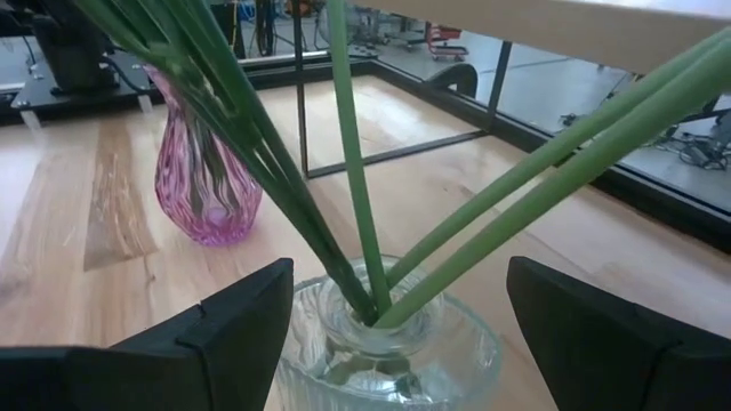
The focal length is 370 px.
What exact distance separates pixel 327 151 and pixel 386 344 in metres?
0.270

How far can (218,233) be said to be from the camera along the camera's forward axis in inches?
8.85

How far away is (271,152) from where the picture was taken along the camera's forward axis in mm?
70

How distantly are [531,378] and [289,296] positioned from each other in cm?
12.7

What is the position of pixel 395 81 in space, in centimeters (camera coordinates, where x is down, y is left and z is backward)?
(-17.6, -4.1, -52.1)

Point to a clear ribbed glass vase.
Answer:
[388,347]

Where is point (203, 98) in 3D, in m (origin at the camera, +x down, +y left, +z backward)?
(-0.018, 0.027, -0.060)

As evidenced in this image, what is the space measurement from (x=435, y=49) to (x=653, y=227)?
4255 millimetres

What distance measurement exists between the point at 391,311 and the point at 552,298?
0.124 ft

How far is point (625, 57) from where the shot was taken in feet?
0.263

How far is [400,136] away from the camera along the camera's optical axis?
1.249ft

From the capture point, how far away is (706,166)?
84.82 inches

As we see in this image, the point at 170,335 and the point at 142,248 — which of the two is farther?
the point at 142,248

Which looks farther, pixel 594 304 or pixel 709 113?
pixel 709 113

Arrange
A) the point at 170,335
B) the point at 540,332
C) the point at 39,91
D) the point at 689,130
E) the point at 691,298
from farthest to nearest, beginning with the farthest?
1. the point at 689,130
2. the point at 39,91
3. the point at 691,298
4. the point at 540,332
5. the point at 170,335

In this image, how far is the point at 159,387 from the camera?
4.8cm

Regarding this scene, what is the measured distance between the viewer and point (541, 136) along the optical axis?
0.340 metres

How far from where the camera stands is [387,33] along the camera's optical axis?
14.962 feet
